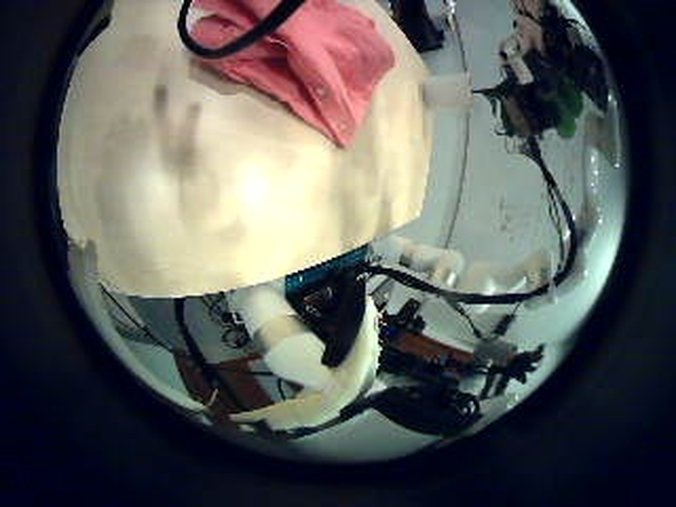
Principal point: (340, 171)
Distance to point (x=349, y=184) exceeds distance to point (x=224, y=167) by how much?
17.7 cm
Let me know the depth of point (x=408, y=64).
51.1 cm
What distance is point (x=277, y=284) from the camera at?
29.1 cm
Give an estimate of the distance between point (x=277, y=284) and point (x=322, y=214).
19.1 cm
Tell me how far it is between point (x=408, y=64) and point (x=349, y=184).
52.3 cm
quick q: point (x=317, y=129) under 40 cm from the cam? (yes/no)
yes
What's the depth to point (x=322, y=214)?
31.7 cm
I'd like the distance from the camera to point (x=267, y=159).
22.7 cm
